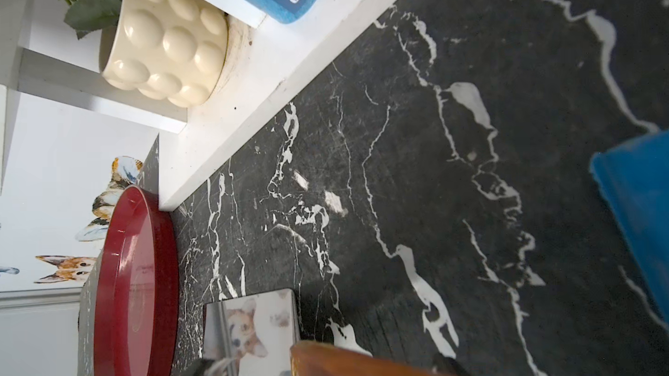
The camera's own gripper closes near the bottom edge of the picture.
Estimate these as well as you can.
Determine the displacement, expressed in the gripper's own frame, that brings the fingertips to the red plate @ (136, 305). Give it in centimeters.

Go 27.0 cm left, 23.8 cm down and 26.5 cm forward.

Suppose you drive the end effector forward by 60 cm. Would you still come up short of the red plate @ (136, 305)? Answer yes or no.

no

